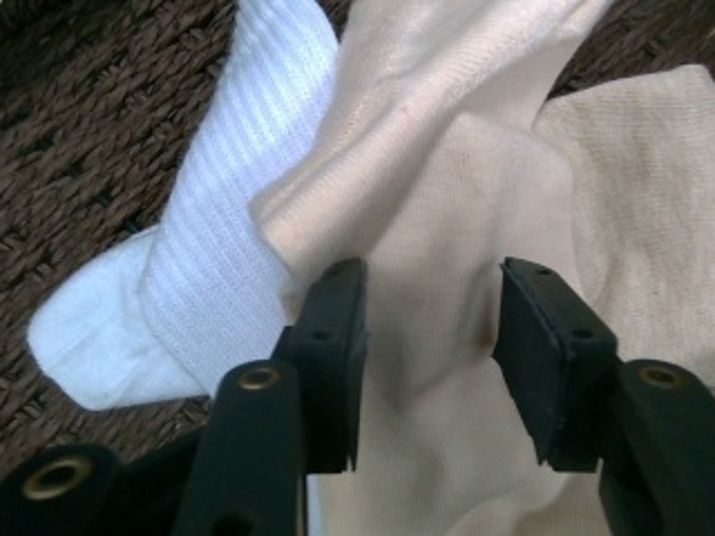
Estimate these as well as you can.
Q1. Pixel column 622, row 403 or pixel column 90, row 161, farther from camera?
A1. pixel column 90, row 161

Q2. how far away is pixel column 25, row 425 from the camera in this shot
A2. 13.4 cm

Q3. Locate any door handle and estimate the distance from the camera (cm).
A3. door handle not found

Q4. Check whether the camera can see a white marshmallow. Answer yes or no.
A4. no

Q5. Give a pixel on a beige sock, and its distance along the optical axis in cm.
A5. column 494, row 202, 8.7 cm

